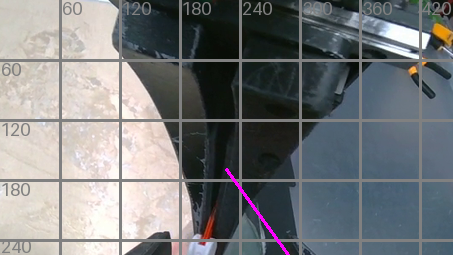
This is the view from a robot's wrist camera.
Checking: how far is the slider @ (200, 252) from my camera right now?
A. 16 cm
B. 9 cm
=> A. 16 cm
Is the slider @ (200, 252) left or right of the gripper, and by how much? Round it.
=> 1 cm to the left
